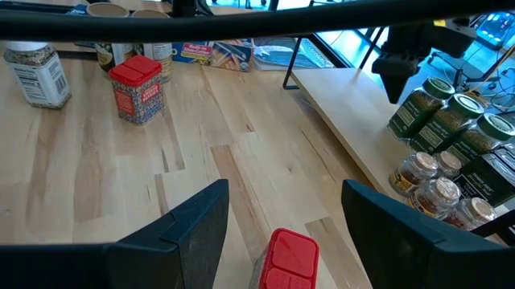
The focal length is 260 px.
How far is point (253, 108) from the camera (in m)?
0.497
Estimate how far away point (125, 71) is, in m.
0.356
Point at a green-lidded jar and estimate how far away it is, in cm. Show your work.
Pixel: (424, 101)
Edge pixels: (408, 96), (429, 117)
Apparent size = √((429 - 408)² + (117 - 96)²) = 30 px
True size ≈ 4.8 cm
Distance = focal length · true size / apparent size = 260 · 4.8 / 30 = 41.6 cm
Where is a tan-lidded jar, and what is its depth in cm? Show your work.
Pixel: (417, 169)
Edge pixels: (393, 188), (432, 156)
Apparent size = √((432 - 393)² + (188 - 156)²) = 50 px
True size ≈ 6.7 cm
Distance = focal length · true size / apparent size = 260 · 6.7 / 50 = 34.8 cm
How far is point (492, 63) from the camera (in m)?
3.121
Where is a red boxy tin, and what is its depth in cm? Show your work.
Pixel: (290, 264)
Edge pixels: (264, 258), (318, 258)
Apparent size = 318 - 264 = 54 px
True size ≈ 5.0 cm
Distance = focal length · true size / apparent size = 260 · 5.0 / 54 = 24.1 cm
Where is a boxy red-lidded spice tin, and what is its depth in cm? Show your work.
Pixel: (134, 75)
Edge pixels: (132, 58), (147, 121)
Apparent size = √((147 - 132)² + (121 - 58)²) = 65 px
True size ≈ 9.5 cm
Distance = focal length · true size / apparent size = 260 · 9.5 / 65 = 38.0 cm
